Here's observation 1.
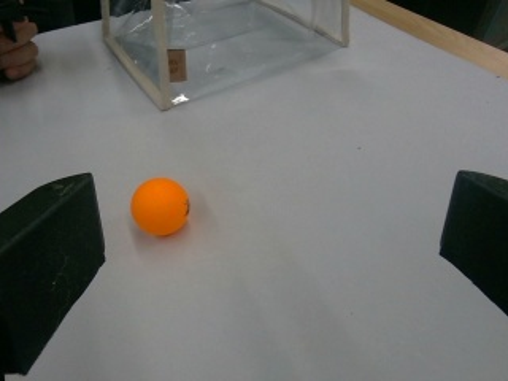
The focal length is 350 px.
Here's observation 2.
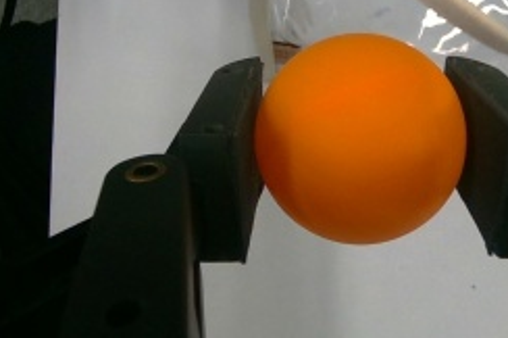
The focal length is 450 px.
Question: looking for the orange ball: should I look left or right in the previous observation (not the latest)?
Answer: left

